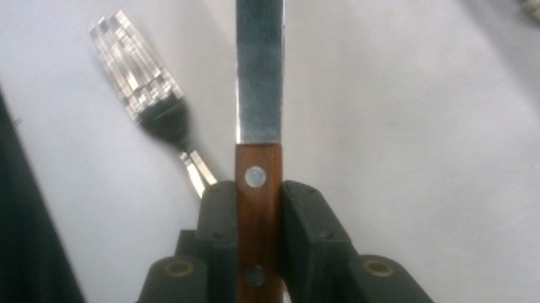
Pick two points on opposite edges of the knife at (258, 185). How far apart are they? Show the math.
True size ≈ 1.1 cm
Opposite edges: (238, 185), (281, 185)
Size in the image = 281 - 238 = 43 px
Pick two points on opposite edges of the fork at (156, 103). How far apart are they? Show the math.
True size ≈ 2.6 cm
Opposite edges: (133, 119), (180, 87)
Size in the image = √((180 - 133)² + (119 - 87)²) = 57 px
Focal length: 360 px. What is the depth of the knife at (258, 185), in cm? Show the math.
Distance from the camera = focal length · true size / size in the image = 360 · 1.1 / 43 = 9.2 cm
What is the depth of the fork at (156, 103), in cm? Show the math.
Distance from the camera = focal length · true size / size in the image = 360 · 2.6 / 57 = 16.4 cm
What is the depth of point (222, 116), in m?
0.17
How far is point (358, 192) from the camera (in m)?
0.16
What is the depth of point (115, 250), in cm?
15.6
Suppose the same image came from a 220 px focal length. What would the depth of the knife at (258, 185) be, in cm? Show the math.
Distance from the camera = focal length · true size / size in the image = 220 · 1.1 / 43 = 5.6 cm
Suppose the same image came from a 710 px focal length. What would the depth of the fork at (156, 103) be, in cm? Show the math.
Distance from the camera = focal length · true size / size in the image = 710 · 2.6 / 57 = 32.4 cm
